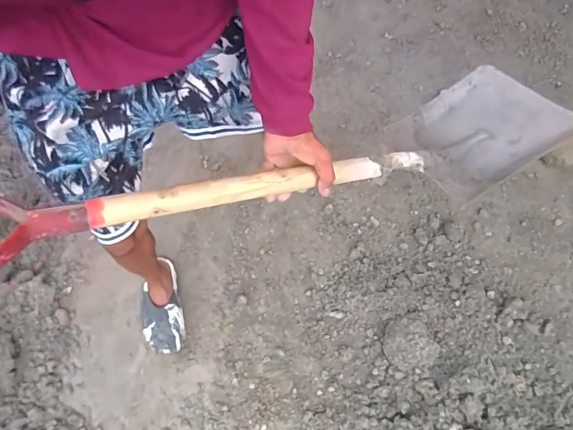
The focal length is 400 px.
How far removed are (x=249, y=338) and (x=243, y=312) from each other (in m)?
0.075

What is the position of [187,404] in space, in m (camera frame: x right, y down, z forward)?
(-0.271, 0.514, 1.063)

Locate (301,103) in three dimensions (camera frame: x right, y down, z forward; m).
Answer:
(0.018, -0.146, 0.522)

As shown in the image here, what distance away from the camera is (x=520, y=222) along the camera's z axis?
1.350 metres

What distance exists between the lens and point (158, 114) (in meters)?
0.559

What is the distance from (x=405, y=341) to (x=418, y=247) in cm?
30.7

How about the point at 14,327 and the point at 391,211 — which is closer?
the point at 14,327

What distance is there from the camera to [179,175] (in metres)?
1.268

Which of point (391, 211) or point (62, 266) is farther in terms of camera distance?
point (391, 211)

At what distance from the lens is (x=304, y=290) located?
121.5 centimetres

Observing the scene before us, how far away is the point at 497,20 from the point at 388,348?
132.7 cm

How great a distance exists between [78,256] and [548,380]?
1.390m

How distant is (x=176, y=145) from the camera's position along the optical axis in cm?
128.6

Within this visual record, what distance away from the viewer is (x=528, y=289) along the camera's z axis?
49.56 inches

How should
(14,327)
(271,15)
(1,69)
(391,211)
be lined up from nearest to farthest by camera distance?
1. (271,15)
2. (1,69)
3. (14,327)
4. (391,211)

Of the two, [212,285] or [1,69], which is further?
[212,285]

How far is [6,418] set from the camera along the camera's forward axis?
0.947 m

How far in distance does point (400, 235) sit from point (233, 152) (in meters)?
0.598

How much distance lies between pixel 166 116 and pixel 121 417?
2.839 ft

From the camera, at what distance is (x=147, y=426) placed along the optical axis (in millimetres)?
1035

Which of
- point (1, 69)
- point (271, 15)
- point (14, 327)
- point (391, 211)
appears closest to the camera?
point (271, 15)

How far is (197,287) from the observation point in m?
1.158

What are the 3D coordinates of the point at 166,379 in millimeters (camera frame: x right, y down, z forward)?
(-333, 454, 1076)
